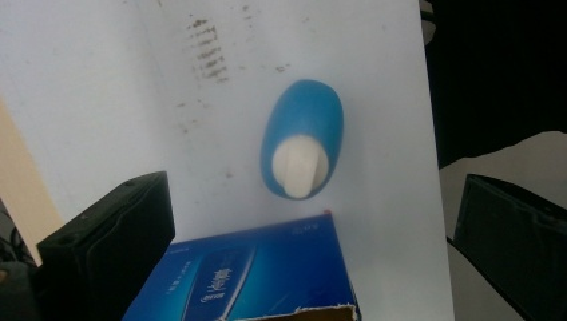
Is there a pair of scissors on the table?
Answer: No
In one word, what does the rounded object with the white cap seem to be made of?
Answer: Plastic
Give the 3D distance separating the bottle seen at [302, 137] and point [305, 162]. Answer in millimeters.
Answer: Around 17 mm, point to point.
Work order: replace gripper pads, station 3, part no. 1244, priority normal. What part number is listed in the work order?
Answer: 1244
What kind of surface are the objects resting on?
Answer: A white, scuffed tabletop
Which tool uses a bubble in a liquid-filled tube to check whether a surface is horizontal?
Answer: A spirit level
